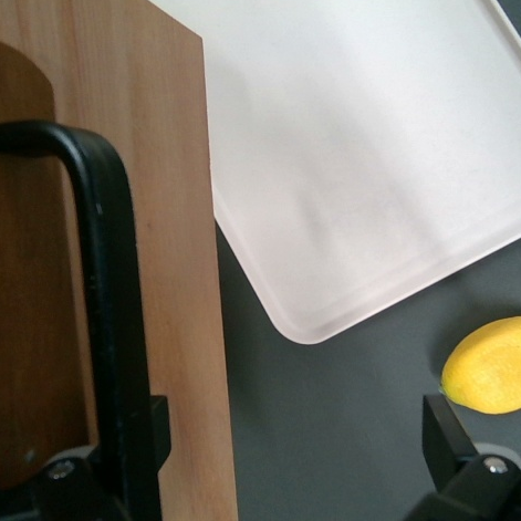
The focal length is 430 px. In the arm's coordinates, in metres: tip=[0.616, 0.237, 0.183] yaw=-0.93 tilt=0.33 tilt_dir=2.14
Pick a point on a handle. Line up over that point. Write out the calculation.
Handle: at (91, 160)
Where the gripper would land: (389, 296)
Gap right in the picture ≈ -0.026 m
Gap up in the picture ≈ 0.082 m
Picture right, in the arm's axes = (cos(yaw), sin(yaw)) = (cos(-0.93), sin(-0.93)) = (0.598, -0.802)
Picture up, in the arm's axes = (-sin(yaw), cos(yaw)) = (0.802, 0.598)
Move = gap right × picture right + gap up × picture up = -0.026 × (0.598, -0.802) + 0.082 × (0.802, 0.598) = (0.050, 0.070) m
Target = tip + move = (0.616, 0.237) + (0.050, 0.070) = (0.666, 0.307) m
Length of the move = √(0.050² + 0.070²) = 0.086 m
Lined up to begin with (within 0.02 m)? 0.086 ≥ 0.02, so no
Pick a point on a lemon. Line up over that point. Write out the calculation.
Lemon: at (507, 363)
Where the gripper would land: (389, 296)
Gap right in the picture ≈ 0.084 m
Gap up in the picture ≈ -0.036 m
Picture right, in the arm's axes = (cos(yaw), sin(yaw)) = (cos(-0.93), sin(-0.93)) = (0.598, -0.802)
Picture up, in the arm's axes = (-sin(yaw), cos(yaw)) = (0.802, 0.598)
Move = gap right × picture right + gap up × picture up = 0.084 × (0.598, -0.802) + (-0.036) × (0.802, 0.598) = (0.021, -0.089) m
Target = tip + move = (0.616, 0.237) + (0.021, -0.089) = (0.637, 0.148) m
Length of the move = √(0.021² + (-0.089)²) = 0.091 m
Lined up to begin with (within 0.02 m)? 0.091 ≥ 0.02, so no
